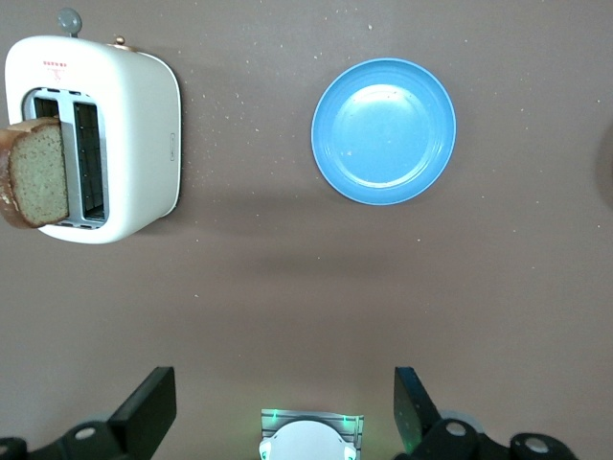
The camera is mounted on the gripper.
To lose sight of the toaster as quickly as possible by panning, which way should the camera go, left or right? Answer: right
Does the left half of the photo contain less or more of the toaster than the right half? Answer: more
